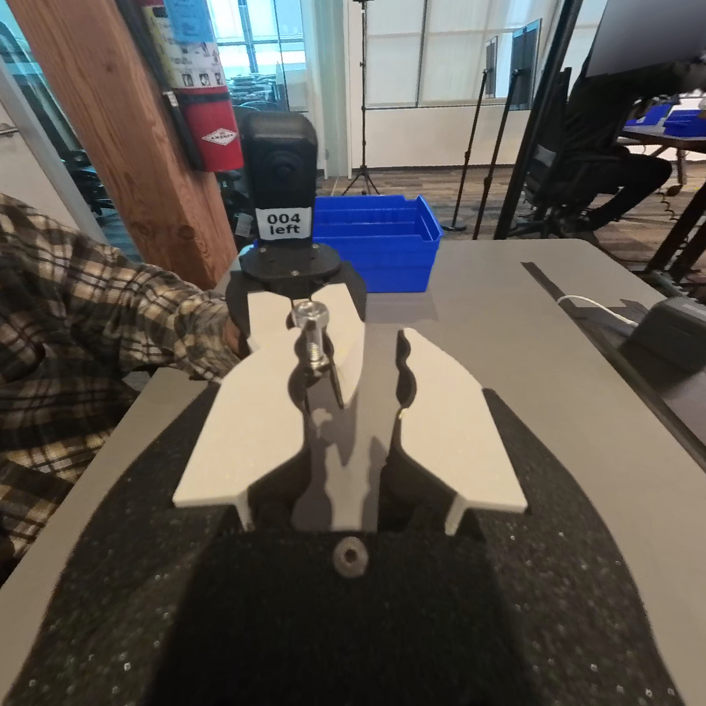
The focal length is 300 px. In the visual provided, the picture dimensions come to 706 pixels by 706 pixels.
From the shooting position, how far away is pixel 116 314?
1.196 feet

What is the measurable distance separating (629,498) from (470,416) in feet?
0.95

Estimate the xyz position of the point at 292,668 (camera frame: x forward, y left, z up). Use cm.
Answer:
(3.8, 0.8, -4.1)

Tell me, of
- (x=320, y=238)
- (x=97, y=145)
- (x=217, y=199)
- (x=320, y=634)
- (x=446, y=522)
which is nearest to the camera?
(x=320, y=634)

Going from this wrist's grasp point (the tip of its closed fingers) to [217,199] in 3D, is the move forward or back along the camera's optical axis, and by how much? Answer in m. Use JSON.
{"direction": "forward", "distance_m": 0.616}

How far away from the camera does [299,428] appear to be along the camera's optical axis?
7.7cm

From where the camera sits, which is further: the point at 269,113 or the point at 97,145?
the point at 97,145

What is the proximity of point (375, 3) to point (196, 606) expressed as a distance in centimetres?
534.0

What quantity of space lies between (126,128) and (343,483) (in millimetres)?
742

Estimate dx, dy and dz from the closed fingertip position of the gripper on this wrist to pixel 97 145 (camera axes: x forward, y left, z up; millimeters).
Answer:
(435, 499, 396)

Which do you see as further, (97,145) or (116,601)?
(97,145)

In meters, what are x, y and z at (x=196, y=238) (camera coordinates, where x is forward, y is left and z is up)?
(0.692, 0.365, 0.268)

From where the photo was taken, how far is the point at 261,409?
0.08m

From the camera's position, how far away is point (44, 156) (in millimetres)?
1609

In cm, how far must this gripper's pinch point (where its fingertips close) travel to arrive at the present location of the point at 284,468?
8.5

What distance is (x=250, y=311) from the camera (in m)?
0.18

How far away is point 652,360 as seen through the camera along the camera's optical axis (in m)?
0.37

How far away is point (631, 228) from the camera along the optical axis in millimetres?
2667

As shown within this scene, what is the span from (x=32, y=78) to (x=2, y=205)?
14.263ft

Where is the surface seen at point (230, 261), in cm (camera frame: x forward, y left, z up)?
(83.4, 34.6, 25.6)

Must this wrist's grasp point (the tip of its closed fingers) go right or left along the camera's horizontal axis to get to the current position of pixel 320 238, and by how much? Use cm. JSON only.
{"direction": "left", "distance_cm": 4.8}

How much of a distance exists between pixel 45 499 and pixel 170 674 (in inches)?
14.63

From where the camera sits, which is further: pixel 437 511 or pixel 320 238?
pixel 320 238

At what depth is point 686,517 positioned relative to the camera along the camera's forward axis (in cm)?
24.2

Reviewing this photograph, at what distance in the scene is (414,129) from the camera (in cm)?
416.8

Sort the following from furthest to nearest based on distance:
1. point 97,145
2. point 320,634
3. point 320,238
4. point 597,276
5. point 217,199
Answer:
1. point 217,199
2. point 97,145
3. point 597,276
4. point 320,238
5. point 320,634

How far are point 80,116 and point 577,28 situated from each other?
18.295ft
